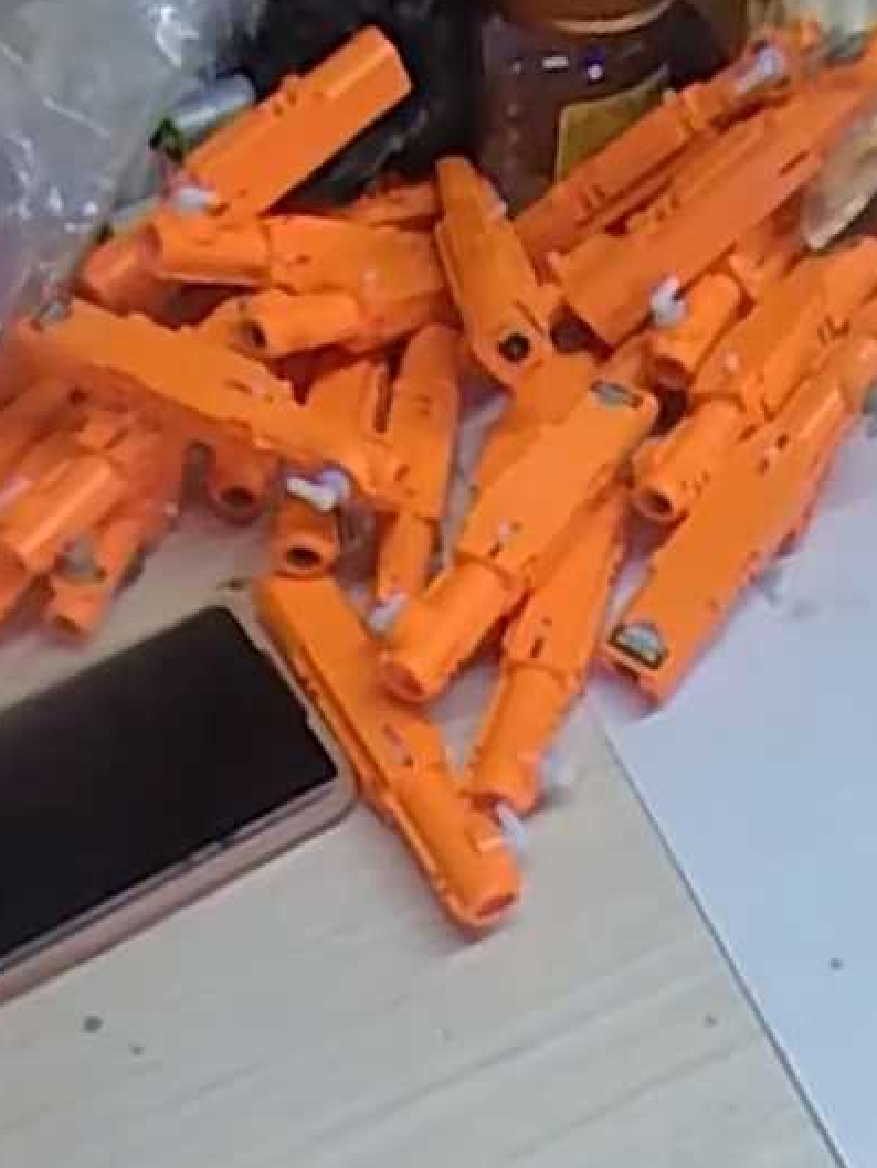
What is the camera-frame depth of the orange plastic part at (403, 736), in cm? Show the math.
Edges: (280, 573), (499, 922)
True size across the view ≈ 10.6 cm
Size in pixels = √((499 − 280)² + (922 − 573)²) = 412 px
Focal length ≈ 1660 px
Depth = focal length × true size / size in pixels = 1660 × 10.6 / 412 = 42.7 cm
